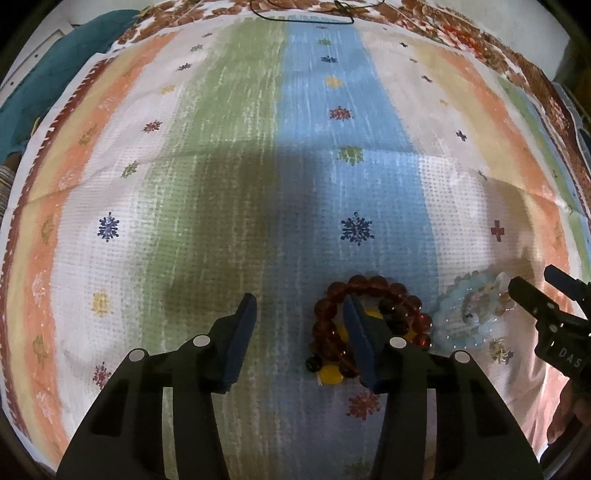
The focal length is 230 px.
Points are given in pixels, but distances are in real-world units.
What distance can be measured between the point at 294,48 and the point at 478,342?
1.247 feet

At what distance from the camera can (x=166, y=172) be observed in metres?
0.153

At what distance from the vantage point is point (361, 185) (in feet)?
0.513

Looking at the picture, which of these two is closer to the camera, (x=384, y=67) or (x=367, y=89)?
(x=367, y=89)

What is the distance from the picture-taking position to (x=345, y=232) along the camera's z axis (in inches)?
5.75

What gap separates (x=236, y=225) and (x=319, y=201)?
57mm

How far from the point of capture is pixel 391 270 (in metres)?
0.140

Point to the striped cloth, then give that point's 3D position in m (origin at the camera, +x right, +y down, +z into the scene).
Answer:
[236,155], at (-0.048, -0.068, 0.160)

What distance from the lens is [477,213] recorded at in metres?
0.153

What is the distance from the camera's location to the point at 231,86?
7.42 inches

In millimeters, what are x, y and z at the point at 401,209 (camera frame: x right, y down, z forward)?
(74, -25, 152)

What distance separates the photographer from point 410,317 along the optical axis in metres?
0.123

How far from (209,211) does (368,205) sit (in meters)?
0.110

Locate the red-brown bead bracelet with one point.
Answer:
[331, 327]

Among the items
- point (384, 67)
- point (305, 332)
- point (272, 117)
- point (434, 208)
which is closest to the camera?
point (305, 332)

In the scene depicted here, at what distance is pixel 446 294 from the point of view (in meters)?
0.134

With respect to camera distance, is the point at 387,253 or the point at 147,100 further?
the point at 147,100

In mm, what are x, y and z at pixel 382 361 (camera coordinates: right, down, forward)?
(29, 41, 68)

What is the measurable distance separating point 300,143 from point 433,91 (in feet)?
0.711
